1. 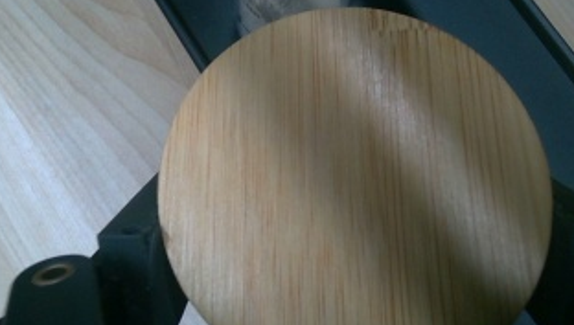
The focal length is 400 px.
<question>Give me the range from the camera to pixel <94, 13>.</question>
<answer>23.3cm.</answer>
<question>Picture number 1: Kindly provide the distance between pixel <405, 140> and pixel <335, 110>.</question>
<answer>1.2cm.</answer>
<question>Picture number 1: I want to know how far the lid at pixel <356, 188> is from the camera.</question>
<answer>6.0cm.</answer>
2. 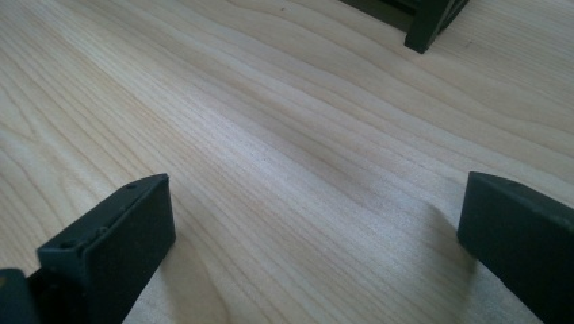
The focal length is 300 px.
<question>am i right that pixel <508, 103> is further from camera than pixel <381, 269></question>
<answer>Yes.</answer>
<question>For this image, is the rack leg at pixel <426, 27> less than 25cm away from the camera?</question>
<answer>Yes.</answer>
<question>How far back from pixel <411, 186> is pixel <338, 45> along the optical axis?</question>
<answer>3.2cm.</answer>
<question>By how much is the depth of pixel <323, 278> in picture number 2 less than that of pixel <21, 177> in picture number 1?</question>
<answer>12.3cm.</answer>
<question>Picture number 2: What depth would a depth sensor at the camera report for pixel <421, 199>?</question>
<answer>10.1cm.</answer>
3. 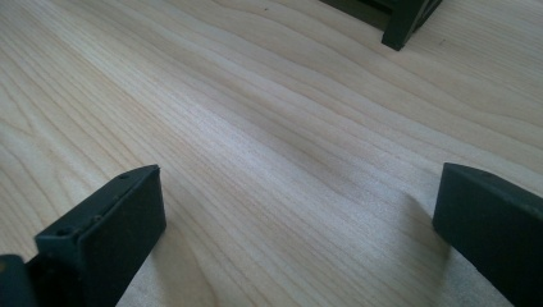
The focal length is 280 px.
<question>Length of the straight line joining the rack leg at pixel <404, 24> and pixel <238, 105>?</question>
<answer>8.1cm.</answer>
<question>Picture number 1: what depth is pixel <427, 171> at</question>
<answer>5.9cm.</answer>
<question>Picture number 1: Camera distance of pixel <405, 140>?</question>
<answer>6.1cm.</answer>
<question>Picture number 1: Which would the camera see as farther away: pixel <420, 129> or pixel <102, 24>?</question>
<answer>Pixel <102, 24>.</answer>
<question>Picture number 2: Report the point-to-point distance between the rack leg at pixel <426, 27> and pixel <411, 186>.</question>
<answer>6.9cm.</answer>
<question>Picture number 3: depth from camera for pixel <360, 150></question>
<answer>10.8cm.</answer>
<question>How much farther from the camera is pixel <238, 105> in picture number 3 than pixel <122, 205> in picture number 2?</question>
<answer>5.5cm.</answer>
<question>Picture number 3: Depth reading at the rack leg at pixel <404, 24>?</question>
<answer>12.2cm.</answer>
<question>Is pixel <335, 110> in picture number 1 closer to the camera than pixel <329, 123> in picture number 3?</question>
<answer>Yes.</answer>
